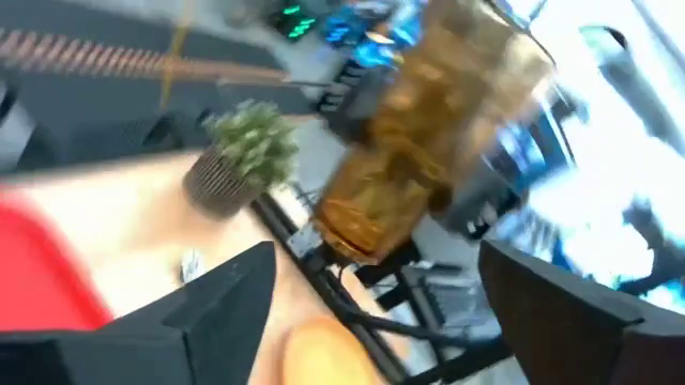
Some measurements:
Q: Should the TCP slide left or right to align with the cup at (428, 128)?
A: right
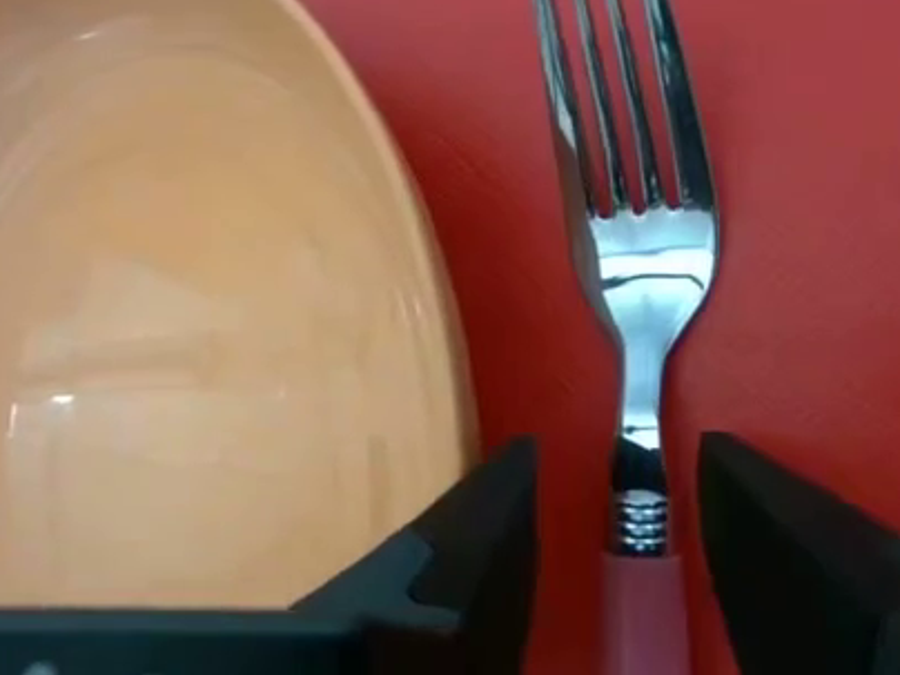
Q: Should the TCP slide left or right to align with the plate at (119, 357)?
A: left
